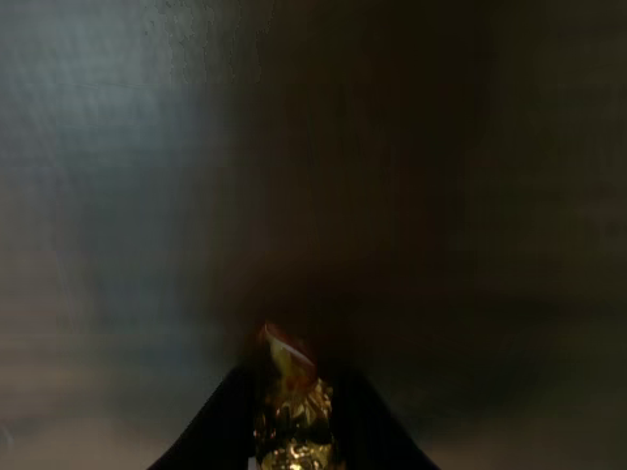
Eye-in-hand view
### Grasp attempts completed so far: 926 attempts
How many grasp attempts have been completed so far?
So far, 926 grasp attempts have been completed.

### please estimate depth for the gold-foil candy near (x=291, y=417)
8 centimeters

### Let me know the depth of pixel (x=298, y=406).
8 centimeters

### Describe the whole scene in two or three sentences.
A dark, blurry, slightly reflective surface fills most of the view, with a paler bluish sheen on the left. At the bottom, a shiny, crinkled gold item with a reddish, twisted-looking tip sits between two dark gripper fingers.

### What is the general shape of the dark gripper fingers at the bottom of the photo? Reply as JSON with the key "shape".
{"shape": "triangular"}

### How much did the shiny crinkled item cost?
Can't tell from the photo.

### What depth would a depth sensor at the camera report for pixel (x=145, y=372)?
9 centimeters

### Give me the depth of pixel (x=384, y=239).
9 centimeters

